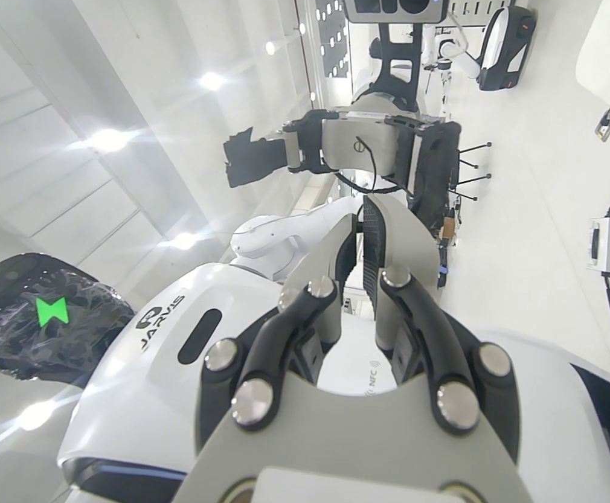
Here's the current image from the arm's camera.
With point (368, 237) set to zero depth, point (586, 197) sits at 1.1 m.
From the viewpoint of this photo, point (126, 226) is 4.6 m away.
The distance between the lens and point (134, 428) is 0.4 m.
The z-distance from the camera to point (54, 31) is 3.4 m.
Out of point (120, 3) and point (179, 57), the one further from the camera is point (179, 57).
The 3D distance between point (54, 31) and point (120, 3) comes to 0.9 m.
